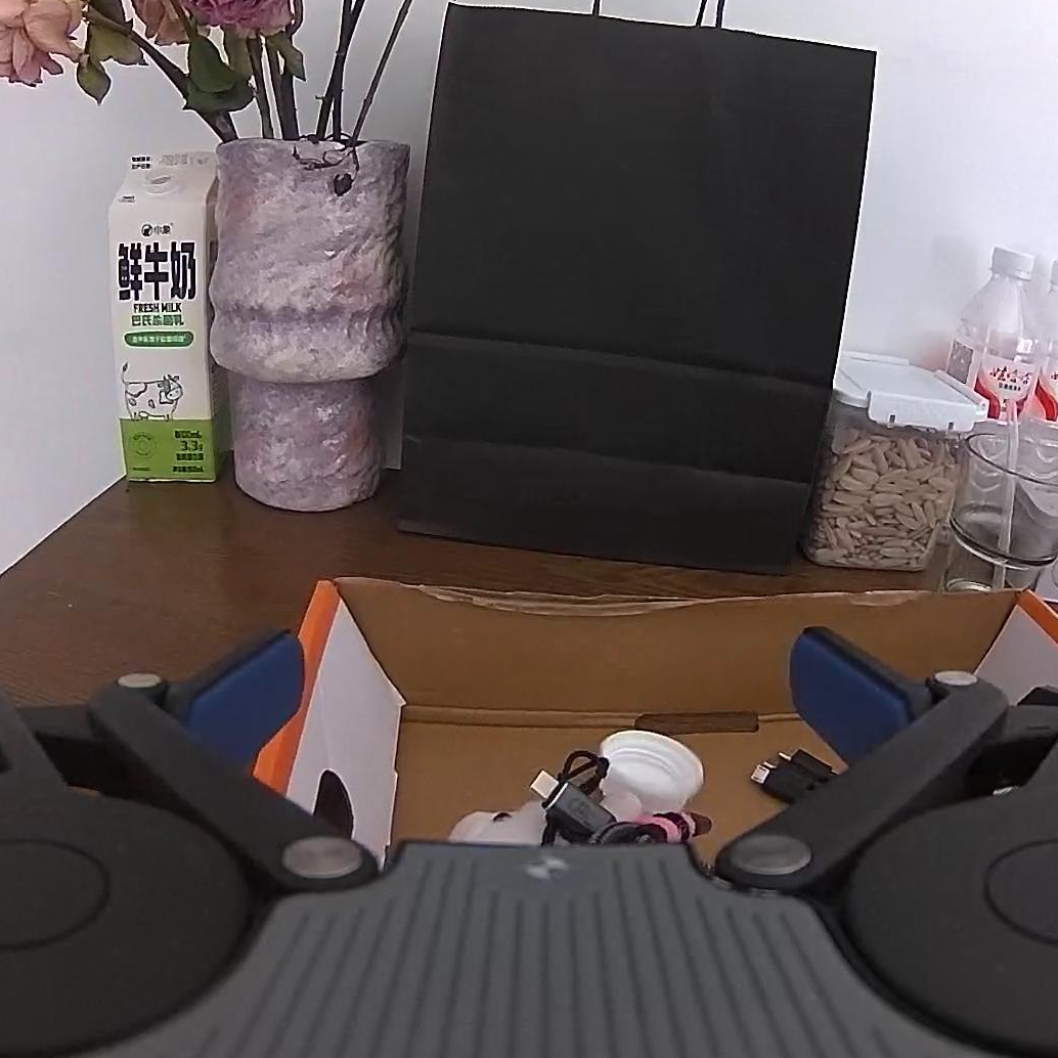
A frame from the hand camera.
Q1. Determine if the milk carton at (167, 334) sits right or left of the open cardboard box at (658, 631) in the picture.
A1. Left

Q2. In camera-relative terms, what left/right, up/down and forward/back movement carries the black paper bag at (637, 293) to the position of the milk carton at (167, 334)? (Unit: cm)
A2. Left: 31.0cm; down: 1.1cm; forward: 4.2cm

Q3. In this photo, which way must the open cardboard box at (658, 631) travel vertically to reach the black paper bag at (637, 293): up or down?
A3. Up

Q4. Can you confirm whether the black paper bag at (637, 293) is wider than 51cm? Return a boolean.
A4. False

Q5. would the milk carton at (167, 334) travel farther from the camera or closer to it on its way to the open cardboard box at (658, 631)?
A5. Closer

